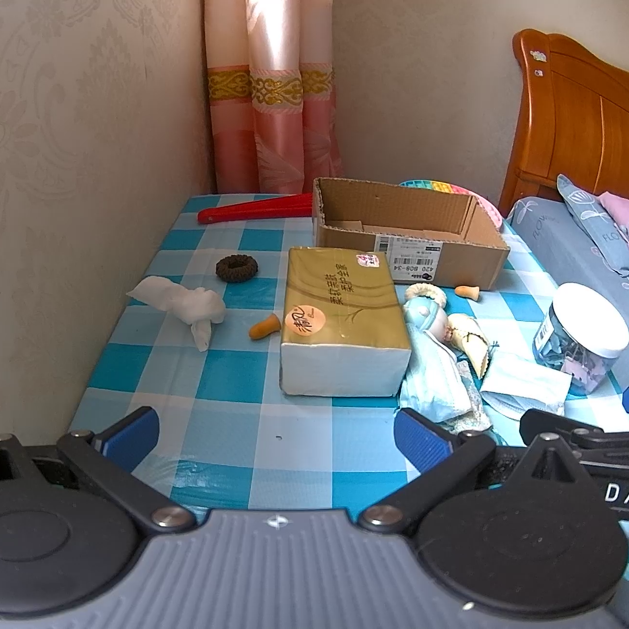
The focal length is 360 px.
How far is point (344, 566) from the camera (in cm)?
4.8
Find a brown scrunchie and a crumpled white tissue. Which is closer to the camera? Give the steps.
Brown scrunchie: at (235, 268), depth: about 41.6 cm
Crumpled white tissue: at (185, 308), depth: about 32.2 cm
Comparison: 32.2 < 41.6
Closer to the camera: crumpled white tissue
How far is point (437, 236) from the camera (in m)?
0.465
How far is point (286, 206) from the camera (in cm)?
51.2
